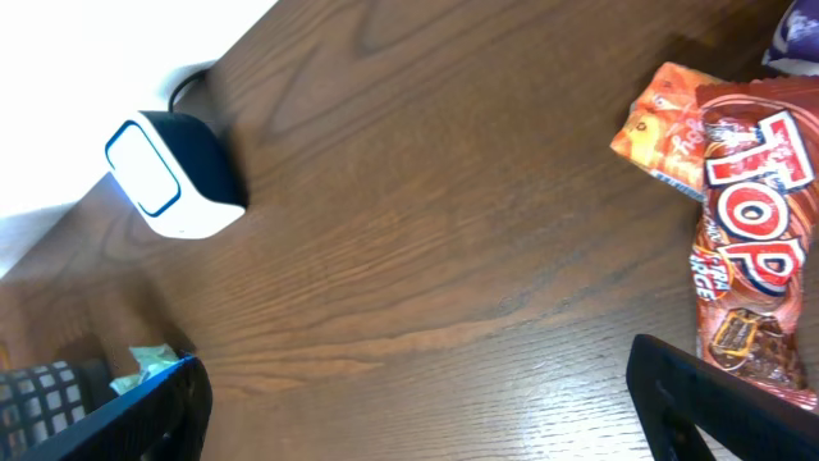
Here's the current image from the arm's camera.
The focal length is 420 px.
<question>What is the projected distance from the fingertips to the packet at (658, 140) along the approach direction, in centimeters? Just the number.</question>
<answer>15</answer>
<question>sideways offset the packet at (658, 140) vs gripper
Answer in centimeters. Just the number. Use signs: + is left.</question>
<answer>-13</answer>
<question>In the wrist camera image, does the gripper need to move up or down to point straight at the packet at (658, 140)?</question>
<answer>up</answer>
